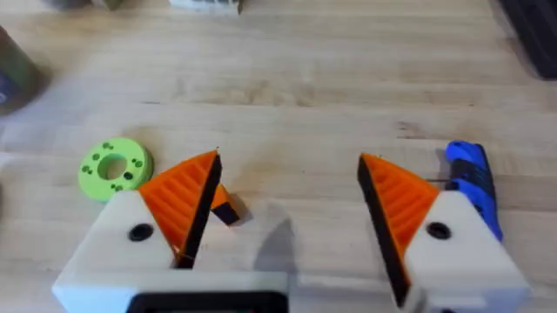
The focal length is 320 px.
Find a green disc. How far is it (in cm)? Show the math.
Location: (118, 149)
Endpoints: (79, 182), (148, 152)
Size in the image = sqrt((148 - 79)^2 + (182 - 152)^2) = 75 px
Actual size ≈ 9.1 cm
Depth = focal length * actual size / size in the image = 320 * 9.1 / 75 = 38.8 cm
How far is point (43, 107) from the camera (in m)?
0.477
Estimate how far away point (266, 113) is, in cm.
45.1
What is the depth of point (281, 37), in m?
0.509
